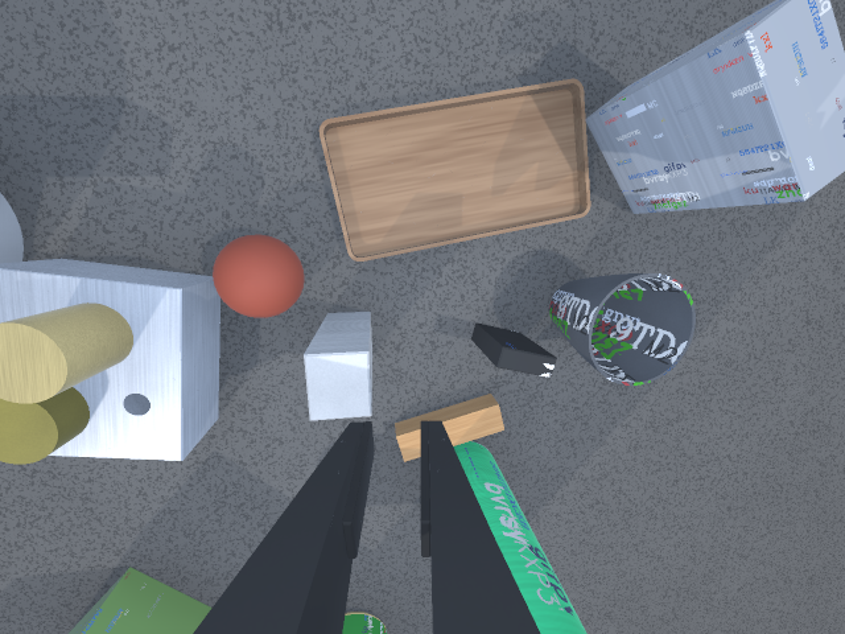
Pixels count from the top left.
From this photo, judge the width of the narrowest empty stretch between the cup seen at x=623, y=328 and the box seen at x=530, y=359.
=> roughly 1.3 centimetres
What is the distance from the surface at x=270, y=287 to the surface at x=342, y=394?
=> roughly 6.4 centimetres
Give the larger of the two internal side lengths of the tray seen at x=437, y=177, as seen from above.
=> roughly 14.1 centimetres
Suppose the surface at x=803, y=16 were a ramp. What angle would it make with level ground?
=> roughly 0°
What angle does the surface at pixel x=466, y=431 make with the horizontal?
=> roughly 0°
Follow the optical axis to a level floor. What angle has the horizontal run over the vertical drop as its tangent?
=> roughly 16°
